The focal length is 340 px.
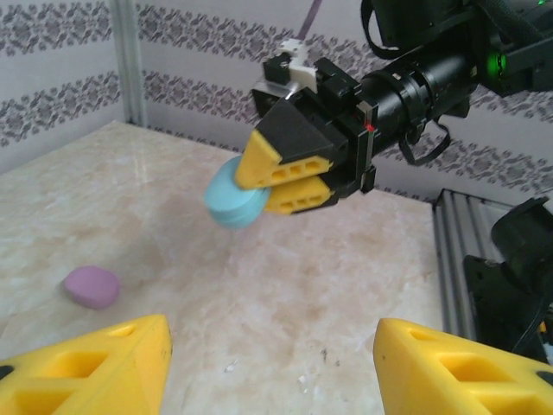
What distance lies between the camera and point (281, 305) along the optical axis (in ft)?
1.341

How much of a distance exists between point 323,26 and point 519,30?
0.448 meters

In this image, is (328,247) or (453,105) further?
(328,247)

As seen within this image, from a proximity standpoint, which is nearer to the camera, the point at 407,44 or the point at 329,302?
the point at 407,44

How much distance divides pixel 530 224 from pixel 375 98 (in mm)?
254

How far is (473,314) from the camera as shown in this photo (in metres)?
0.426

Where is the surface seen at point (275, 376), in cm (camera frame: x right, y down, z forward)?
(0.4, 16.5, 33.7)

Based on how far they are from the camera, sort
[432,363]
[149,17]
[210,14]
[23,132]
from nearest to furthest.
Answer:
[432,363] → [23,132] → [210,14] → [149,17]

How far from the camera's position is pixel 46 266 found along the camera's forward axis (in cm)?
41.6

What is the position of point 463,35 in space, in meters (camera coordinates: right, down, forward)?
(0.143, -0.130, 0.249)

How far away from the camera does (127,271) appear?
425 mm

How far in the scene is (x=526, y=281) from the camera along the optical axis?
0.356m

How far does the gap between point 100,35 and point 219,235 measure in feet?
1.701

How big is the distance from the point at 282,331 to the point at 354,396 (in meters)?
0.097

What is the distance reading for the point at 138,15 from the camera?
0.713 meters

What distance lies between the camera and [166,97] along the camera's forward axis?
0.794 meters

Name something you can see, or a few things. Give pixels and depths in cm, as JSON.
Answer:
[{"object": "light blue case", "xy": [232, 199], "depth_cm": 23.5}, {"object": "pink-purple case", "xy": [91, 288], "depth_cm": 36.8}]

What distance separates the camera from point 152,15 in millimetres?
703
